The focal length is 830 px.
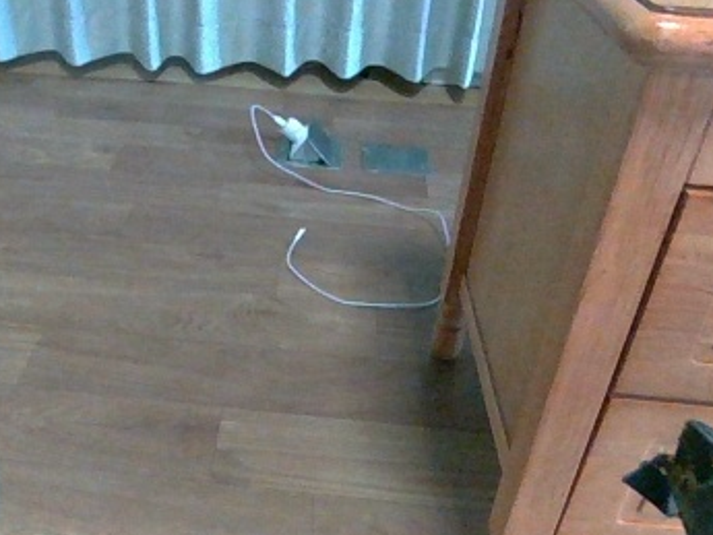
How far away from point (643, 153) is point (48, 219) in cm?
95.1

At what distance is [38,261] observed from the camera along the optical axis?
1100 mm

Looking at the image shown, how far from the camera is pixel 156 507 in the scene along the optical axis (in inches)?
30.35

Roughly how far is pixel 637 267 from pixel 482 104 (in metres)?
0.36

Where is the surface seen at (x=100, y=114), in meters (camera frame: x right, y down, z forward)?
(-0.493, -0.296, 1.550)

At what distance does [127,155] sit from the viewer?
55.61 inches

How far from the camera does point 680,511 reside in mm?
102

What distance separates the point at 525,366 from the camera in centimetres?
65.2

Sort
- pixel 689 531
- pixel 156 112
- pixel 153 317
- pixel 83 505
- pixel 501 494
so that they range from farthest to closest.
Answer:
pixel 156 112 > pixel 153 317 > pixel 83 505 > pixel 501 494 > pixel 689 531

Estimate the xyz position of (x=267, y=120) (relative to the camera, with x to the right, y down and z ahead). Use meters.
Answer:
(-0.174, -0.284, 1.604)

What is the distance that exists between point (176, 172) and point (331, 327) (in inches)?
19.08

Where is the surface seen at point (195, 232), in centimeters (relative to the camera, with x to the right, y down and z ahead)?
(-24.1, -5.2, 121.7)

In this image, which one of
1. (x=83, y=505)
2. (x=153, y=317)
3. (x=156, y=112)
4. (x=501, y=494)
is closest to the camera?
(x=501, y=494)

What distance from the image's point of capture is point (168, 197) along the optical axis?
129.7 centimetres

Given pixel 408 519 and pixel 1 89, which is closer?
pixel 408 519

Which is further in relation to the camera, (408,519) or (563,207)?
(408,519)

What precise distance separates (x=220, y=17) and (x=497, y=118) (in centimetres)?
103.3

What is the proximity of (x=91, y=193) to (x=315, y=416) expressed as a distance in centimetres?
59.8

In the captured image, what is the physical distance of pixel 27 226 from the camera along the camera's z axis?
1171mm

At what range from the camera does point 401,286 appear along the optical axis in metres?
1.16

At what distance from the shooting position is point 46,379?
90.3cm

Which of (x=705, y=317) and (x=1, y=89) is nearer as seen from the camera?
(x=705, y=317)

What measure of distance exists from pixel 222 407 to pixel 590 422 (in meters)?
0.45
